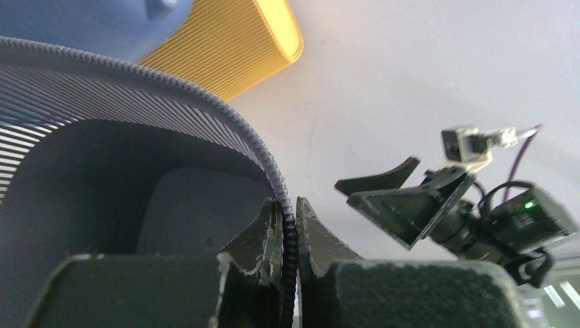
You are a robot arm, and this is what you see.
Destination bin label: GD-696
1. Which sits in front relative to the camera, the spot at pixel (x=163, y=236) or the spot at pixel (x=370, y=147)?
In the depth comparison of the spot at pixel (x=163, y=236) and the spot at pixel (x=370, y=147), the closer one is the spot at pixel (x=163, y=236).
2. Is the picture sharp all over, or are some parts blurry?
Some parts are blurry, including the background on the right, and the image looks a bit soft overall.
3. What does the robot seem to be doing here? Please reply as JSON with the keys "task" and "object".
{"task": "gripping or handling the rim", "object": "dark mesh-sided container"}
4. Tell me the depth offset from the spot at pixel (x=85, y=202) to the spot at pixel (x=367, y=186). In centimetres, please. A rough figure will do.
The camera's distance to the spot at pixel (x=367, y=186) is greater than its distance to the spot at pixel (x=85, y=202) by 20 centimeters.
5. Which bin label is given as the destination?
GD-696
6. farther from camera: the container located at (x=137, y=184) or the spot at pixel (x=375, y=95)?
Between the container located at (x=137, y=184) and the spot at pixel (x=375, y=95), the one lying at greater depth is the spot at pixel (x=375, y=95).
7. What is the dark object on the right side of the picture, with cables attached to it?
A robotic arm with a gripper
